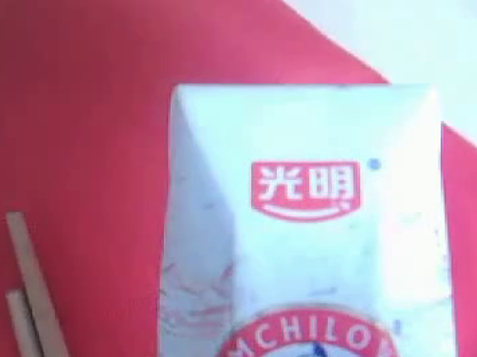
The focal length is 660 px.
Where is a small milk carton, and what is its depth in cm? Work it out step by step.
Location: (307, 270)
Edge pixels: (159, 329), (454, 329)
Apparent size = 454 - 159 = 295 px
Actual size ≈ 4.4 cm
Depth = focal length * actual size / apparent size = 660 * 4.4 / 295 = 9.8 cm
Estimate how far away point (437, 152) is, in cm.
10.7
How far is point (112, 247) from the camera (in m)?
0.194
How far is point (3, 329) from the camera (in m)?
0.186
